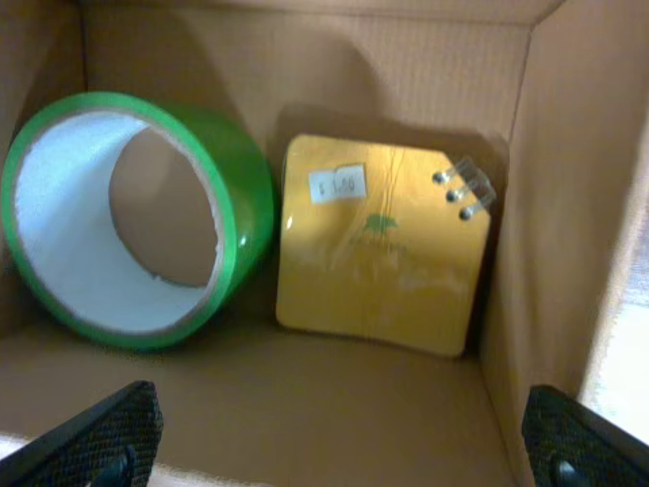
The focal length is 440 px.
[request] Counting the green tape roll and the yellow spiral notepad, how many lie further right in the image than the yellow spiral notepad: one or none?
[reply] none
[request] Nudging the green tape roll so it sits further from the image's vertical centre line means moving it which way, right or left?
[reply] left
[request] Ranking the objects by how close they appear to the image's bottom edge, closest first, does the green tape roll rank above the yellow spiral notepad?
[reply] yes
